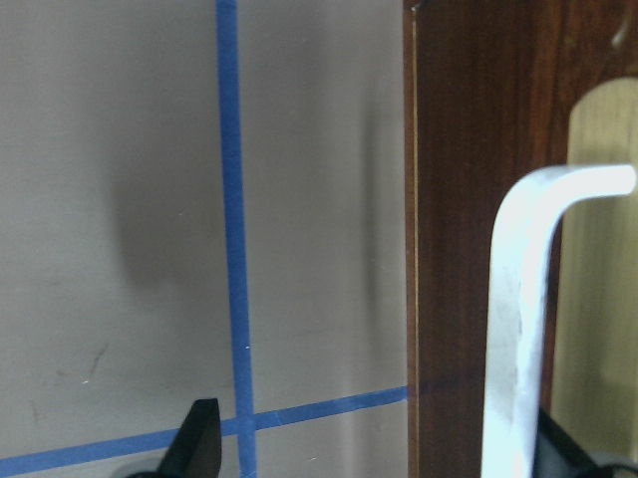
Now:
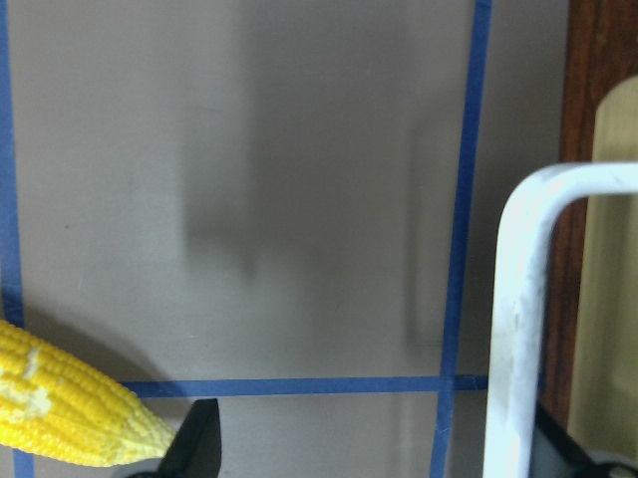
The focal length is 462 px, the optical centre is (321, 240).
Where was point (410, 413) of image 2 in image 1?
hidden
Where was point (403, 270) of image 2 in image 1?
[174, 308]
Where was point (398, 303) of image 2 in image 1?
[173, 345]
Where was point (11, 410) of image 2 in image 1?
out of view
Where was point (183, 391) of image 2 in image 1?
out of view
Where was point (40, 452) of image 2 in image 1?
out of view
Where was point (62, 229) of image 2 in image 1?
out of view
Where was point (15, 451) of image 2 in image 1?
out of view
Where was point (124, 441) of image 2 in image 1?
out of view
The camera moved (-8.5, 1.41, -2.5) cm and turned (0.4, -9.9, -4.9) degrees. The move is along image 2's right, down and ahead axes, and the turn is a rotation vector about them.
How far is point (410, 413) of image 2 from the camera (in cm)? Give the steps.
Same point in image 1: hidden, so can't triangulate
Estimated depth: about 29.1 cm
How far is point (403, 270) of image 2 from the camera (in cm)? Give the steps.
Same point in image 1: (174, 308)
Lens distortion: small
Corrected for the turn = (174, 308) rotated by (-0.4, 9.9, 4.9) degrees = (253, 300)
Disparity in x = 253 - 403 = -150 px
Pixels from centre = 253 - 321 = -68 px
Depth = (focal length * move right - pixels from centre * move ahead) / disparity = (462 * (-8.5) - (-68) * (-2.5)) / (-150) = (-3927 - 170) / (-150) = -4097 / (-150) = 27.3 cm
